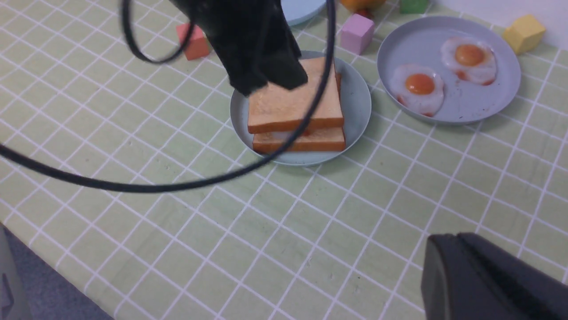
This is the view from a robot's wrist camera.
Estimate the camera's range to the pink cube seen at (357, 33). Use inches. I'd estimate 22.1 in.
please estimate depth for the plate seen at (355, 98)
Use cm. 54.4 cm from the camera.
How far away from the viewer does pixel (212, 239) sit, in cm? Around 46.3 cm.
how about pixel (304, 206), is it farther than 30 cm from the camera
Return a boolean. True
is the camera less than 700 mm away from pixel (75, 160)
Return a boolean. True
